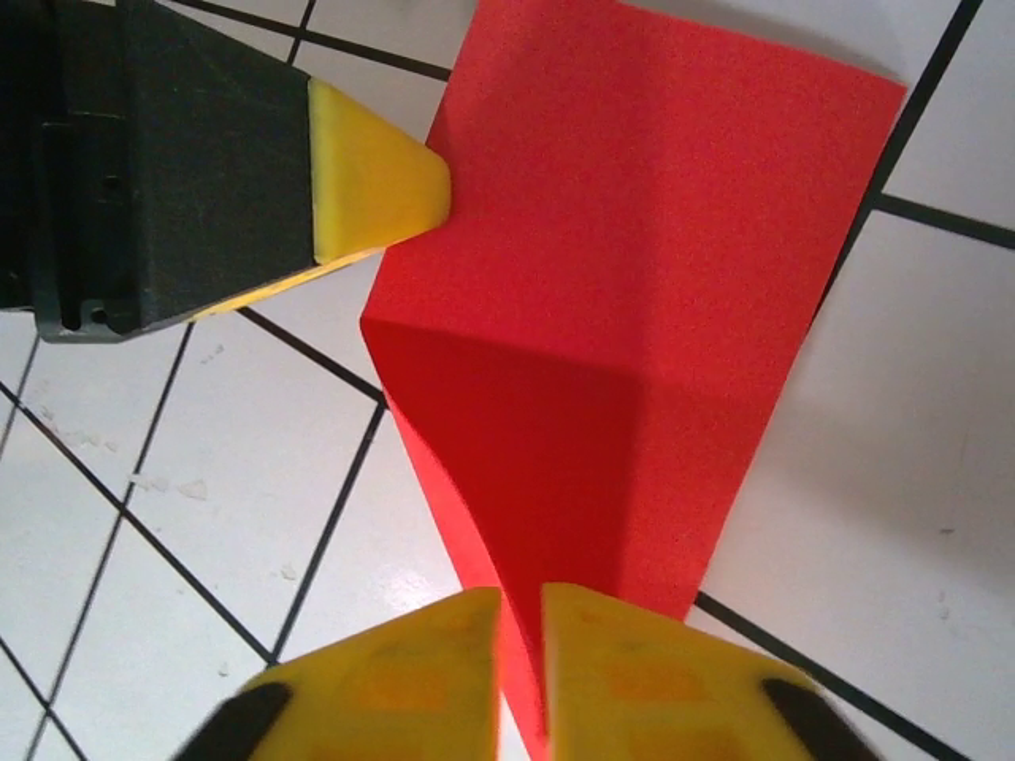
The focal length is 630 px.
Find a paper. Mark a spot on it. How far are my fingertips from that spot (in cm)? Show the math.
Where the fingertips would meet: at (520, 618), depth ≈ 9.3 cm
Paper: at (666, 270), depth ≈ 14.7 cm
Forward = object depth − fingertip depth = 14.7 − 9.3 = 5.4 cm
Right of the fingertips ≈ 3.5 cm
Down from the fingertips ≈ -6.2 cm
Straight-line distance = √(forward² + right² + down²) = √(5.4² + 3.5² + (-6.2)²) = 8.9 cm
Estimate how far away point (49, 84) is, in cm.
11.0
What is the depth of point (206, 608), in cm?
22.9
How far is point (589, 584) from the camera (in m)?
0.149
